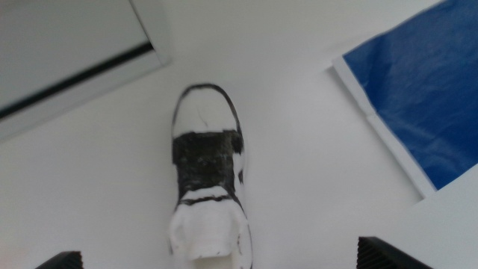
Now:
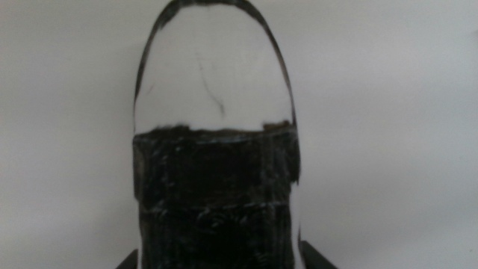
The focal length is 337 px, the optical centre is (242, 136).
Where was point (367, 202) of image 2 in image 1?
[310, 139]
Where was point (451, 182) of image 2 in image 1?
[346, 121]
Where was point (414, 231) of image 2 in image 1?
[335, 148]
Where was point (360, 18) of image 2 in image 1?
[286, 57]
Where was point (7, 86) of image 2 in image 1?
[132, 118]
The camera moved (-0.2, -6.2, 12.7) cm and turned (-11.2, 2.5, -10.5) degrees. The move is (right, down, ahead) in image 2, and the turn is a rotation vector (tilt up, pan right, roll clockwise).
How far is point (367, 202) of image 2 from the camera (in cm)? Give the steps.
Match in image 1: (310, 139)
Lens distortion: small
Corrected for the turn = (310, 139) rotated by (11.2, -2.5, 10.5) degrees = (300, 84)
Disparity in y = 84 − 202 = -118 px
Pixels from centre = 84 − 136 = -52 px
Depth = (focal length × move down − pixels from centre × move ahead) / disparity = (337 × (-6.2) − (-52) × 12.7) / (-118) = (-2089.4 − (-660.4)) / (-118) = -1429 / (-118) = 12.1 cm
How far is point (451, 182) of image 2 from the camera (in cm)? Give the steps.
Match in image 1: (346, 121)
Lens distortion: small
Corrected for the turn = (346, 121) rotated by (11.2, -2.5, 10.5) degrees = (339, 73)
Disparity in x = 339 − 451 = -112 px
Pixels from centre = 339 − 242 = 97 px
Depth = (focal length × move right − pixels from centre × move ahead) / disparity = (337 × (-0.2) − 97 × 12.7) / (-112) = (-67.4 − 1231.9) / (-112) = -1299.3 / (-112) = 11.6 cm
